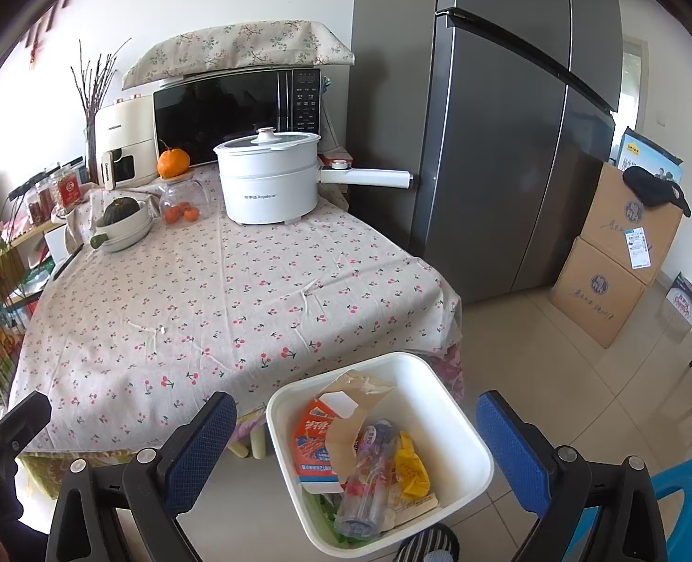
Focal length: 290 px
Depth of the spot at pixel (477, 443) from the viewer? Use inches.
Approximately 10.8 inches
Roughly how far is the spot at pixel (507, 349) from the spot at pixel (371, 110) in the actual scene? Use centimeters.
Approximately 81.6 centimeters
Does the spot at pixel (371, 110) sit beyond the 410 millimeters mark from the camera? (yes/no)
Yes
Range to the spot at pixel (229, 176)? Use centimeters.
Approximately 53.4 centimeters
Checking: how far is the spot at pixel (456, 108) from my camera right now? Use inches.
Approximately 18.5 inches
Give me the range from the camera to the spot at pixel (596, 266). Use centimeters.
Approximately 71.0 centimeters
